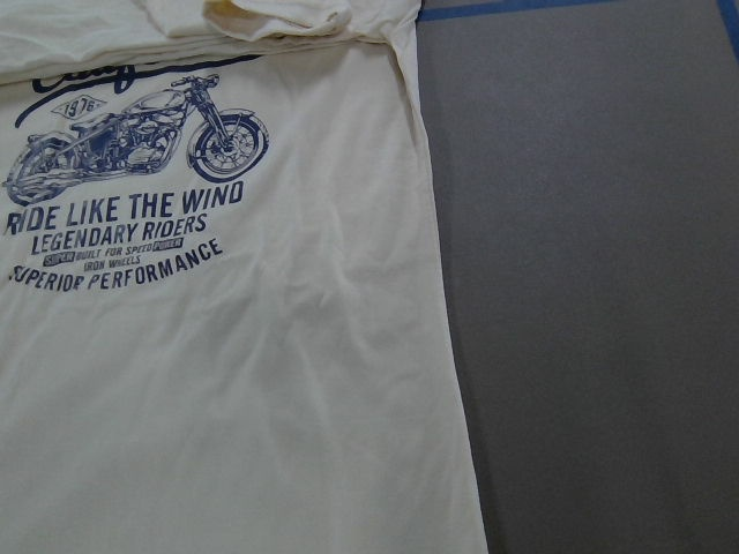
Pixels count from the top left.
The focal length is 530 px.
Report the point-to-point distance between point x=46, y=308 and point x=390, y=92.
A. 18.4 inches
B. 9.4 inches
B. 9.4 inches
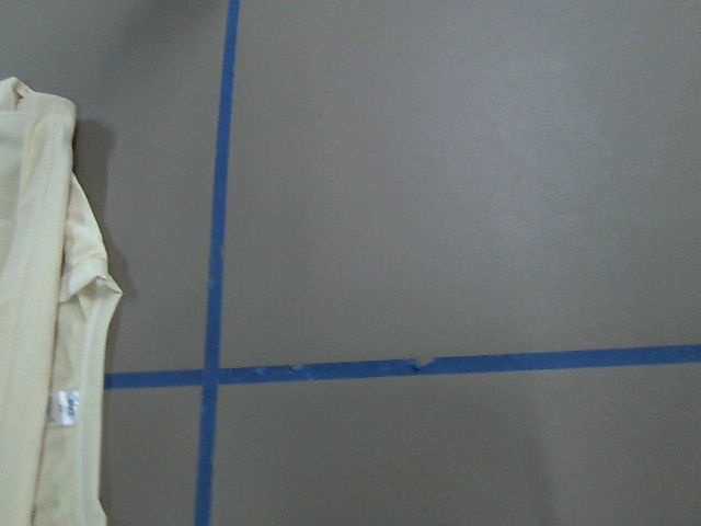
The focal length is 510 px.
Report the point-to-point distance between point x=184, y=309 and point x=303, y=404.
A. 0.4 inches
B. 4.1 inches
C. 0.8 inches
D. 1.9 inches
B. 4.1 inches
